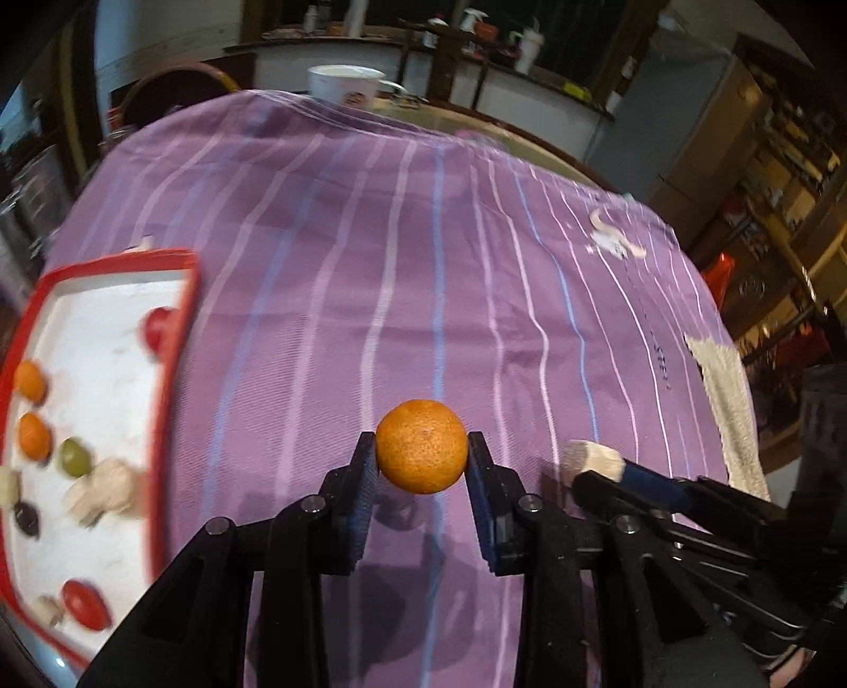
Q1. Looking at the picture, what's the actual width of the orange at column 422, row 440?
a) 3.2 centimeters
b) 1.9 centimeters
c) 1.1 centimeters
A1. a) 3.2 centimeters

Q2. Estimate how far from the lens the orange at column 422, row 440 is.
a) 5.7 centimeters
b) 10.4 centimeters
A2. b) 10.4 centimeters

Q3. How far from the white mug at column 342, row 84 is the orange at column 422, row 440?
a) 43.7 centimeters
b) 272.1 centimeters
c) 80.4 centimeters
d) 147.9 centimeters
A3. a) 43.7 centimeters

